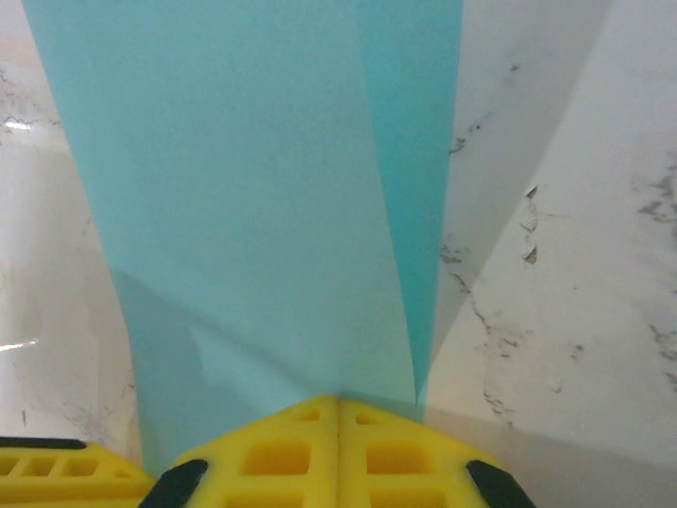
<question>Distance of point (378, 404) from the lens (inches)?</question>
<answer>3.0 inches.</answer>
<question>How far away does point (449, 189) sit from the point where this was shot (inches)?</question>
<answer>2.4 inches.</answer>
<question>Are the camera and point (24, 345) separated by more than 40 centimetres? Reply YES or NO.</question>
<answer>NO.</answer>
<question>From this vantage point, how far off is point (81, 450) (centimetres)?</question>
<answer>14.1 centimetres.</answer>
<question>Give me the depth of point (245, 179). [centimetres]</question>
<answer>8.4 centimetres.</answer>
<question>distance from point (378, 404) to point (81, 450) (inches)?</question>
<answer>4.8 inches.</answer>
